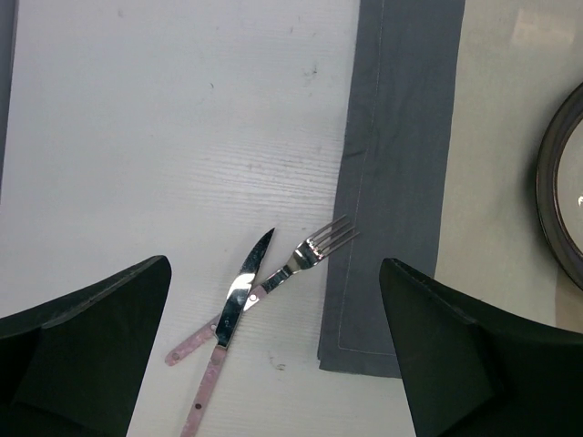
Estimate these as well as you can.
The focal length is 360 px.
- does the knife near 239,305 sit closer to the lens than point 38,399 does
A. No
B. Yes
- A. No
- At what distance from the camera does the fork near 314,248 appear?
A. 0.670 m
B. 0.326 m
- B. 0.326 m
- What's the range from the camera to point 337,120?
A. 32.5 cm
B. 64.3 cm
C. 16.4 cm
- A. 32.5 cm
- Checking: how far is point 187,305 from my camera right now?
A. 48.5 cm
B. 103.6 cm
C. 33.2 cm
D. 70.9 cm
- C. 33.2 cm
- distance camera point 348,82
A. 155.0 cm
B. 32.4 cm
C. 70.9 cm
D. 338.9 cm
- B. 32.4 cm
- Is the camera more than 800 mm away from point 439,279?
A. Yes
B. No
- B. No
